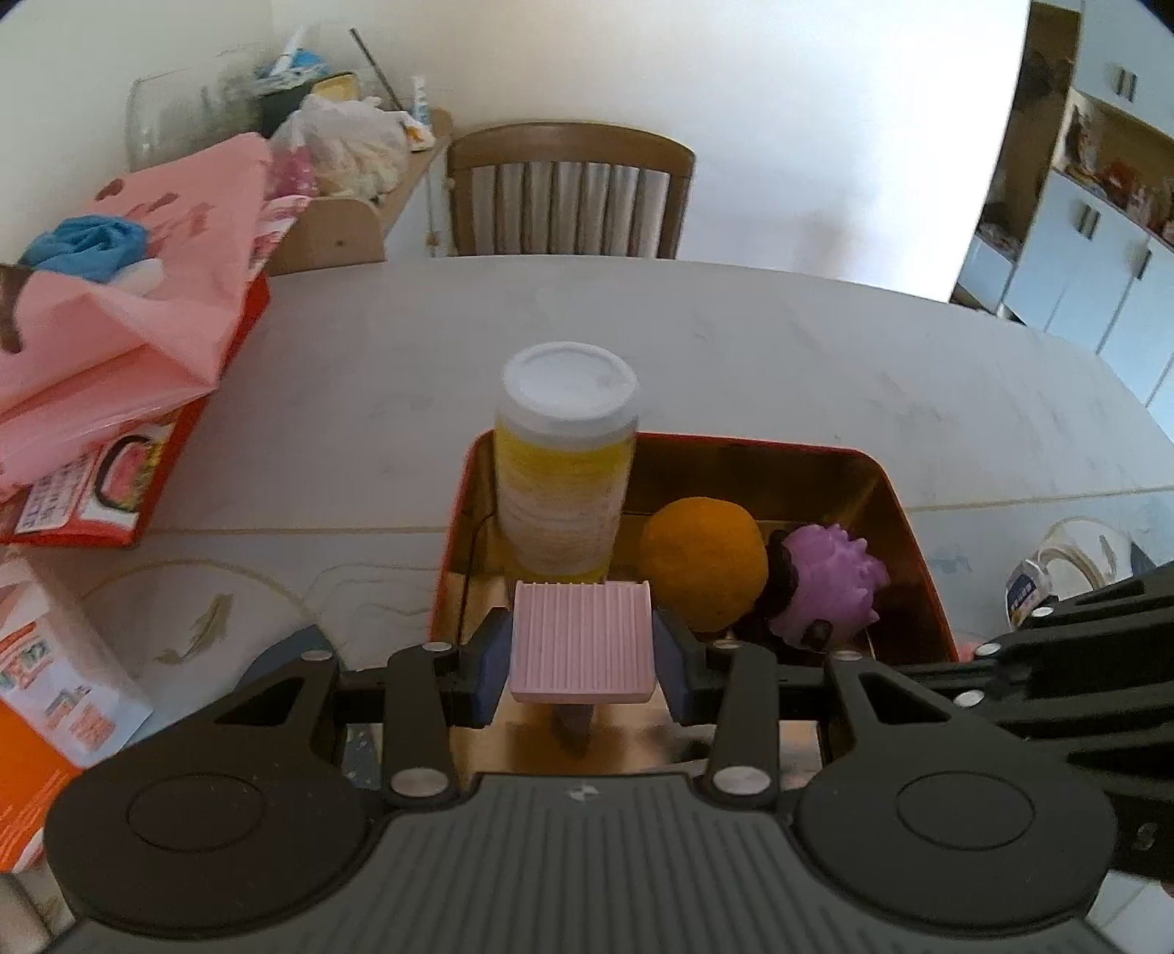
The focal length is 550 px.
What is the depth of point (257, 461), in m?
0.286
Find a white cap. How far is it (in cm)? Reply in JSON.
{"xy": [570, 383], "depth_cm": 16.0}
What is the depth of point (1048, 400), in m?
0.402
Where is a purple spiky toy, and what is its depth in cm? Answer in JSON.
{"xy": [825, 587], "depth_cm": 19.2}
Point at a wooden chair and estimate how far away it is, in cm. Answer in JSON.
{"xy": [569, 191], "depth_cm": 93.8}
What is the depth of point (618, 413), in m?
0.159
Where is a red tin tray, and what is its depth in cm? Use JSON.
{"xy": [895, 553], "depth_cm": 20.4}
